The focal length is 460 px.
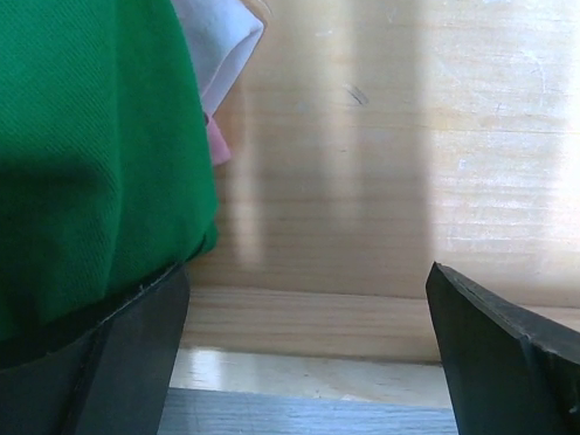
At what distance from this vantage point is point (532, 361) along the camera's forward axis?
3.06 inches

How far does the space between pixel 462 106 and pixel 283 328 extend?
0.315 feet

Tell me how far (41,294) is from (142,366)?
0.096 feet

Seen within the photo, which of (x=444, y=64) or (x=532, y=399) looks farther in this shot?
(x=444, y=64)

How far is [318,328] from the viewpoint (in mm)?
148

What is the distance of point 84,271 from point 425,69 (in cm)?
12.1

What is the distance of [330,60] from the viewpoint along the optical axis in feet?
0.512

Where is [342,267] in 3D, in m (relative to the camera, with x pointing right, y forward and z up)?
(0.020, 0.175, -0.019)

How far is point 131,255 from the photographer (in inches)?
4.80

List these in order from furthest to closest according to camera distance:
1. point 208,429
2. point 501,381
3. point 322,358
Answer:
point 208,429 → point 322,358 → point 501,381

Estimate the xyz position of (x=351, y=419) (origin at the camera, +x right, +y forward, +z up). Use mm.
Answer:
(27, 198, -88)

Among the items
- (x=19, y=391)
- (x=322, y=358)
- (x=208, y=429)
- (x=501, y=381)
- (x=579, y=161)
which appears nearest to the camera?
(x=19, y=391)

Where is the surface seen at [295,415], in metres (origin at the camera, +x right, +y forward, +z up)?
(0.002, 0.201, -0.087)

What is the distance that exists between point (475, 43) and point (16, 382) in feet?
0.503

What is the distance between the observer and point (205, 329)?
0.480 feet

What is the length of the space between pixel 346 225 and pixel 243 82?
0.063 metres

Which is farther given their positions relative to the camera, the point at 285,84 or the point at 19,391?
the point at 285,84

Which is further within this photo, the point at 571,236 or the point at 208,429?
the point at 208,429

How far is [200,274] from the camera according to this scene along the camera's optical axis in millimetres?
175

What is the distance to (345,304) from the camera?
0.541ft

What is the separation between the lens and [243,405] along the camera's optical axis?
20.3 cm

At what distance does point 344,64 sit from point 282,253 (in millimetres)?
72

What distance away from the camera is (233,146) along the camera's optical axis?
16.7 cm
